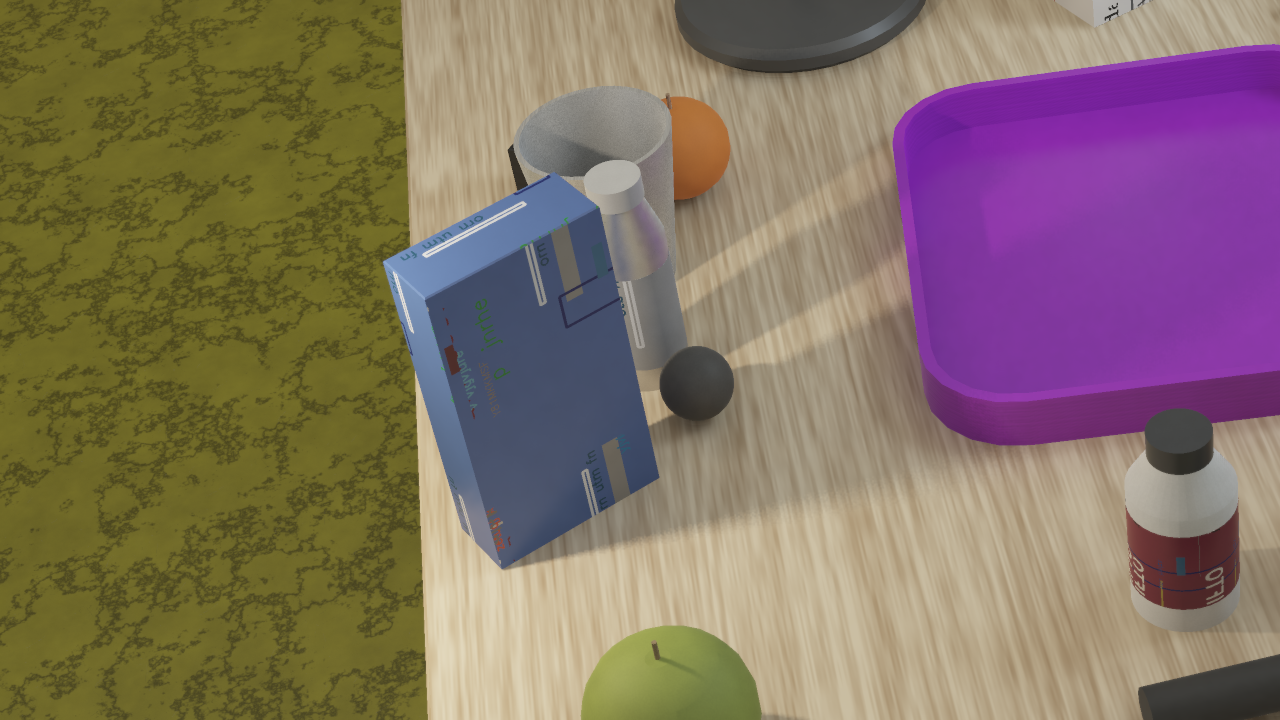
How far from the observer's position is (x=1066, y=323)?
4.382 feet

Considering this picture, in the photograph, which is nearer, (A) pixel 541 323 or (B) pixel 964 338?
(A) pixel 541 323

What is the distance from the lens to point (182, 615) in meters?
2.349

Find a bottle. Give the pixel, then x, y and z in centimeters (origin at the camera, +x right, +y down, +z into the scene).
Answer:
(1182,525), at (24.3, 7.4, 111.5)

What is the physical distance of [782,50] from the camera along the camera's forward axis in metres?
1.558

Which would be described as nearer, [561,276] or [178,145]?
[561,276]

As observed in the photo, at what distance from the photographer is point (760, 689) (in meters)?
1.176

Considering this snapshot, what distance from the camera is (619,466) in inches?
50.35

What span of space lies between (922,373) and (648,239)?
0.160 m

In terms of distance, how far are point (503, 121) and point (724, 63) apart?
145mm

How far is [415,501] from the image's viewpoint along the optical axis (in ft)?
7.930

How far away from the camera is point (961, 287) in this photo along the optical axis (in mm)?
1374

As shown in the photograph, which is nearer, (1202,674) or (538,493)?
(1202,674)

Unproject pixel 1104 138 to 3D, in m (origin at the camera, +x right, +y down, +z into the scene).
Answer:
(0.272, -0.130, 1.456)

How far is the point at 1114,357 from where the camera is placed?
1.308m

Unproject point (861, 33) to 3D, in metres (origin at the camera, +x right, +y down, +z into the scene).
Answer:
(0.139, -0.204, 1.559)

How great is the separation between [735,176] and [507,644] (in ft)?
1.268

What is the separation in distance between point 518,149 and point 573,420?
19.9 centimetres
